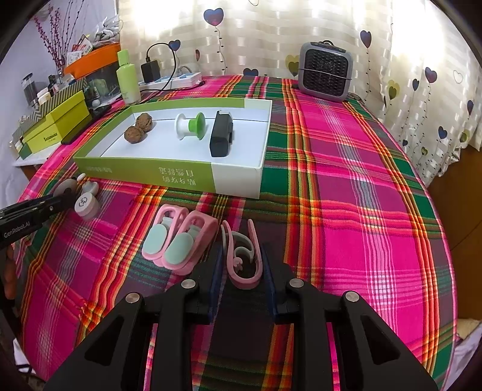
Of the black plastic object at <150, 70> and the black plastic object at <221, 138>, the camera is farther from the black plastic object at <150, 70>.
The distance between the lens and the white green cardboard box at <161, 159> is 5.5 in.
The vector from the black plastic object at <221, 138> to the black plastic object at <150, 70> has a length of 17.3 in.
